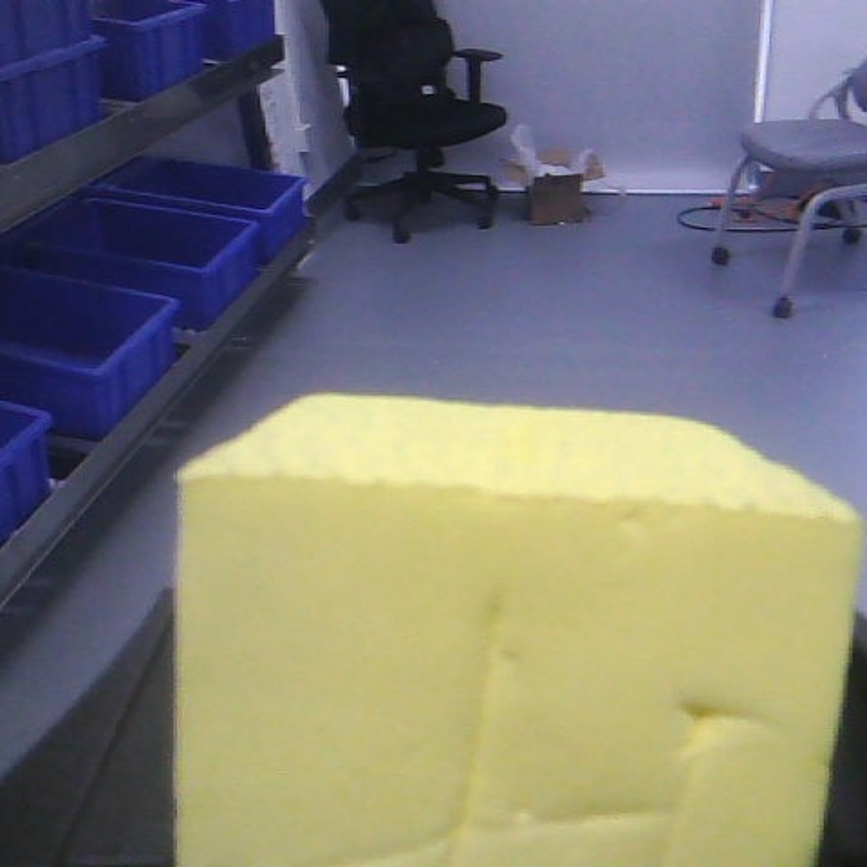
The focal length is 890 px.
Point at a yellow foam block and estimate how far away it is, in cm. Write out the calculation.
Location: (510, 633)
Opposite edges: (176, 629), (851, 629)
Apparent span = 851 - 176 = 675 px
Physical span ≈ 5.9 cm
Distance = focal length × physical span / apparent span = 890 × 5.9 / 675 = 7.8 cm
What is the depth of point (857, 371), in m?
2.322
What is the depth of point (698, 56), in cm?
346.1
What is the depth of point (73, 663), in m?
1.559
